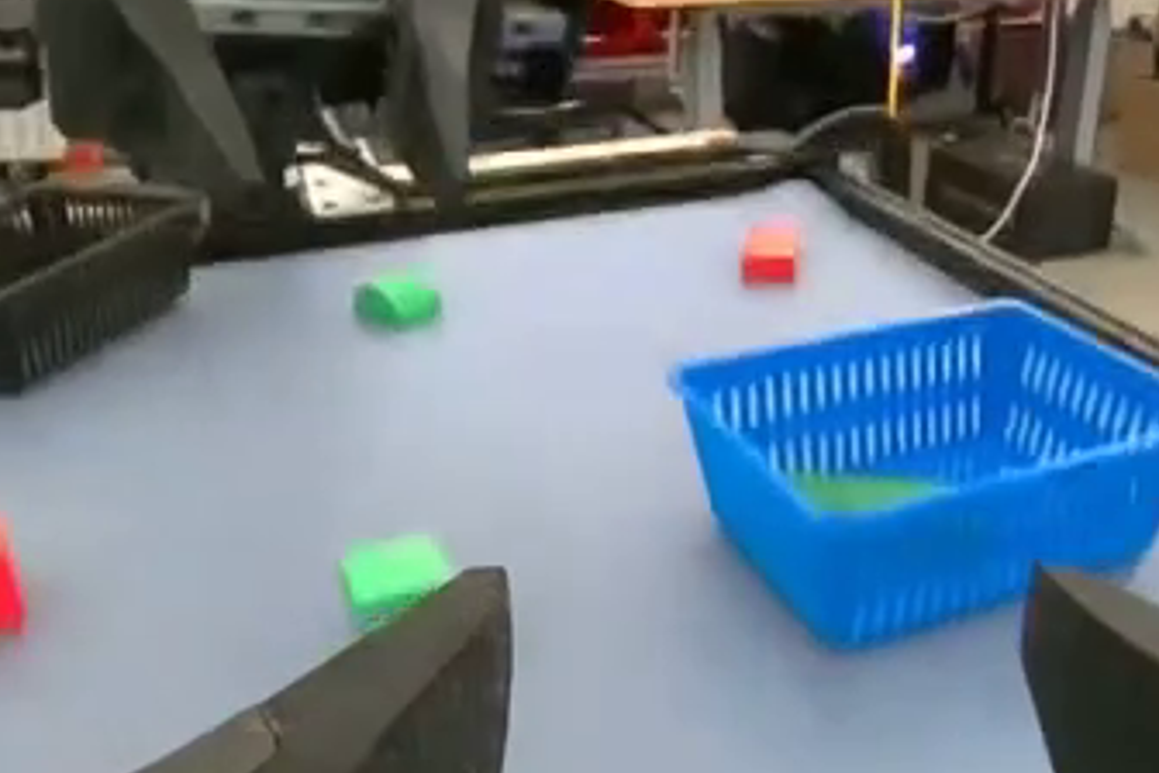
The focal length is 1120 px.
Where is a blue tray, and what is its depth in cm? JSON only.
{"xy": [1012, 436], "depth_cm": 43.1}
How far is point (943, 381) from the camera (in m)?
0.425
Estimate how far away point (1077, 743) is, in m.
0.094
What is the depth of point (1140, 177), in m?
3.627
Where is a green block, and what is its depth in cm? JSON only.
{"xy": [398, 571], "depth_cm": 32.7}
